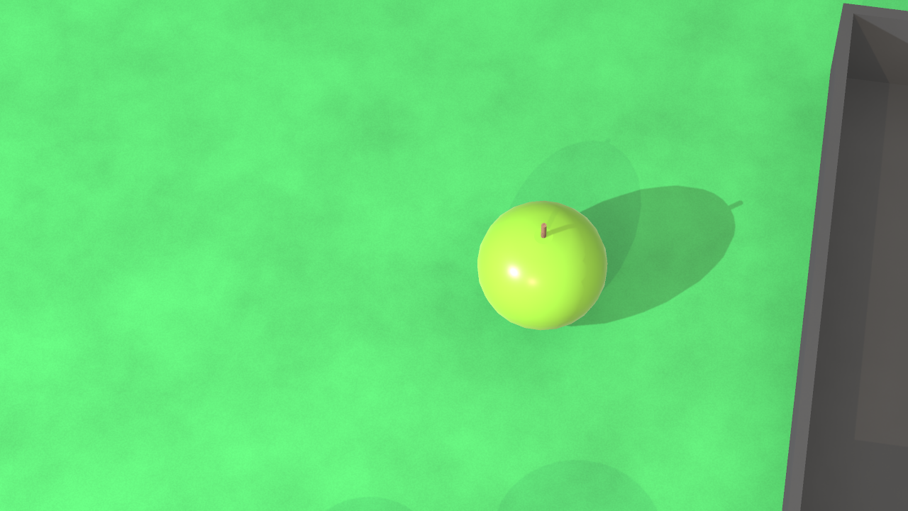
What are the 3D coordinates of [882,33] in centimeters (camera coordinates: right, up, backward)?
(21.2, 11.0, -149.8)

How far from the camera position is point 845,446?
143.7 centimetres

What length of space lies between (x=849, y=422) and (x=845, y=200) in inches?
4.82

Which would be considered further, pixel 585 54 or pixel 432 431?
pixel 585 54

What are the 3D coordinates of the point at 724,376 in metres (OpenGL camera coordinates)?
(0.130, -0.058, -1.459)

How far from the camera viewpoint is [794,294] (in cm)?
148.0

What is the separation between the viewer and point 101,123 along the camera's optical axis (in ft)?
5.020

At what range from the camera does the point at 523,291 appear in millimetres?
1429

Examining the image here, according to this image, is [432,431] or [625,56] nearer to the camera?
[432,431]

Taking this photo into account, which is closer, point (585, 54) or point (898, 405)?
point (898, 405)

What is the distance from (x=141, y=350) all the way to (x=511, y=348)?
179 millimetres

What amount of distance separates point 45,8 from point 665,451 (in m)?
0.401

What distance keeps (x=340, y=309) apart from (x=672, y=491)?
0.186 metres

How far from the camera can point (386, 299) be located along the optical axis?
1.480 m

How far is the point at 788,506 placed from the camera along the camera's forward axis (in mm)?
1359

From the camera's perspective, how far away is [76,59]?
154.9 cm

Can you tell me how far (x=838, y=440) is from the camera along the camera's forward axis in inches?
56.63

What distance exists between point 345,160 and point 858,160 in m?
0.257

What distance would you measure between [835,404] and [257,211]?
0.984ft

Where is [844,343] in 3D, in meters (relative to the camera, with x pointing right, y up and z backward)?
(0.188, -0.042, -1.464)

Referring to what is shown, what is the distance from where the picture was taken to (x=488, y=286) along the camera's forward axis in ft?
4.732
